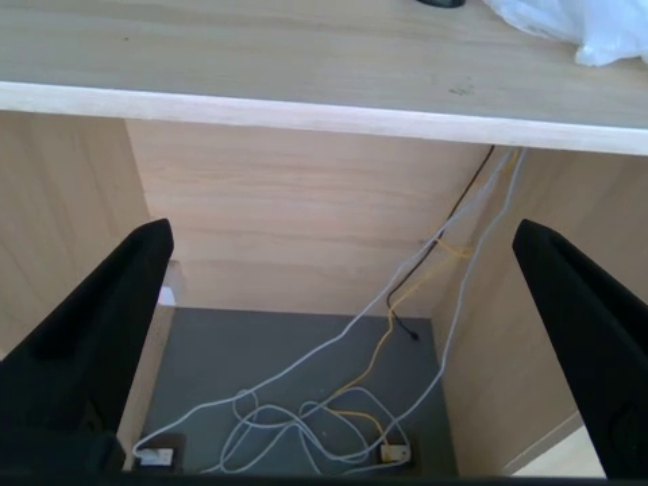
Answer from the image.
what is distance of the surface at 200,184 to the camera
Answer in inches. Round it. Use a full sentence.
The z-distance from the camera to the surface at 200,184 is 37 inches.
what is distance of the surface at 505,317 to the camera
Answer in inches. Round it. Use a full sentence.
The z-distance from the camera to the surface at 505,317 is 34 inches.
what is distance of the surface at 335,377 to the camera
Answer in inches. Round it. Use a full sentence.
The z-distance from the camera to the surface at 335,377 is 45 inches.
what is distance of the surface at 639,366 to the camera
Answer in inches. Round it. Use a full sentence.
The z-distance from the camera to the surface at 639,366 is 3 inches.
